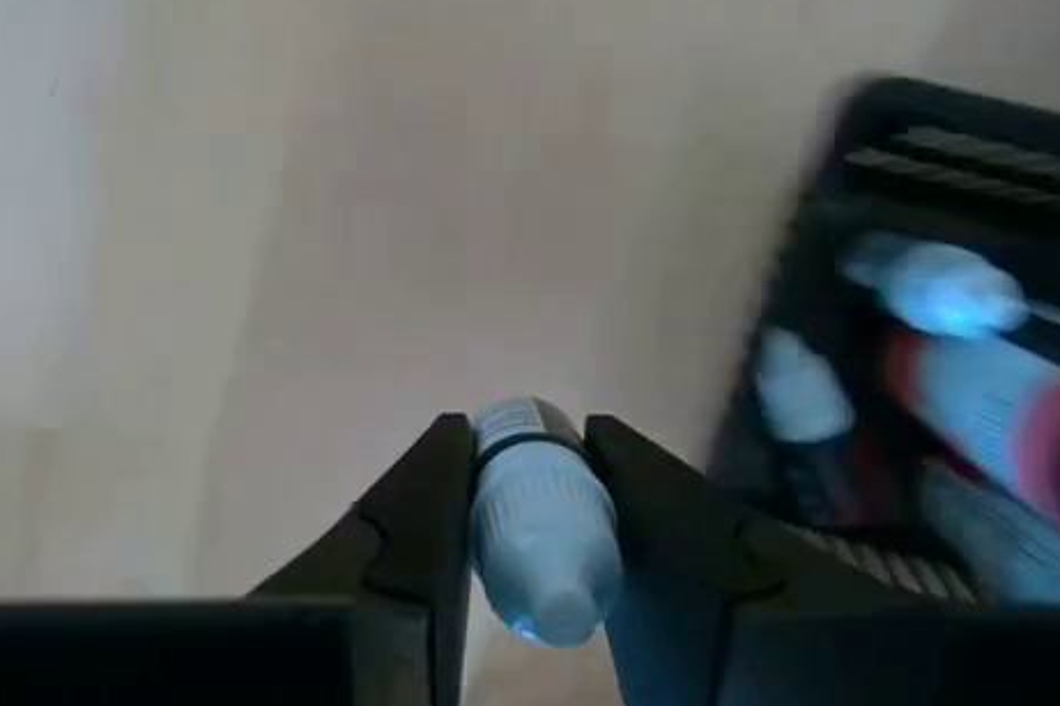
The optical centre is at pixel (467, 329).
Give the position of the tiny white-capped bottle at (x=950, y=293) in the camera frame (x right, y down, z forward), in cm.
(9.8, -0.6, 14.8)
